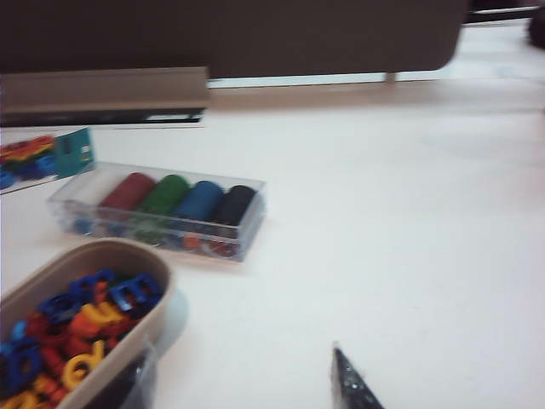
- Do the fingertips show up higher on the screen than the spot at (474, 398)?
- Yes
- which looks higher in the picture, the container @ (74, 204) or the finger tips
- The container @ (74, 204)
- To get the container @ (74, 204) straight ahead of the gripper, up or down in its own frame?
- Down
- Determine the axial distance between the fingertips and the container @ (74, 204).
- About 26.3 centimetres
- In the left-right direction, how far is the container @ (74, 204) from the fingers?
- Left by 19.8 centimetres
